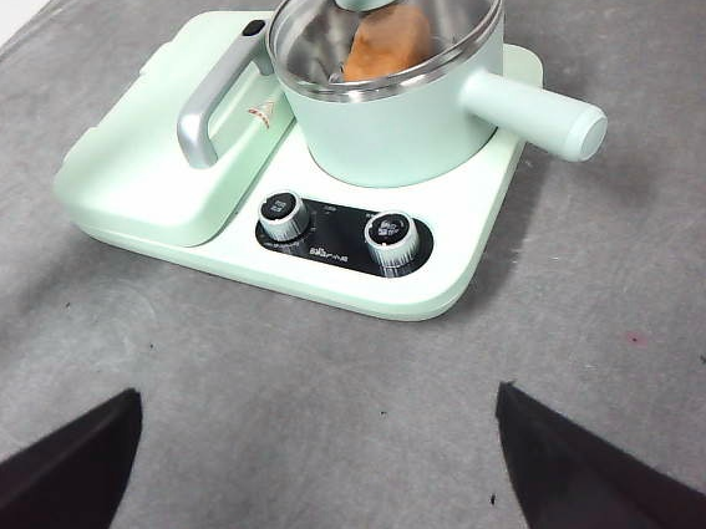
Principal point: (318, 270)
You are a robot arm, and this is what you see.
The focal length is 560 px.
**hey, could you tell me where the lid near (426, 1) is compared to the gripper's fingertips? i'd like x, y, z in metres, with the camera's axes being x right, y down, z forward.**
(0.073, -0.214, 0.263)

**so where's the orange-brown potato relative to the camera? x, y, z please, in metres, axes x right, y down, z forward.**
(0.049, -0.154, 0.370)

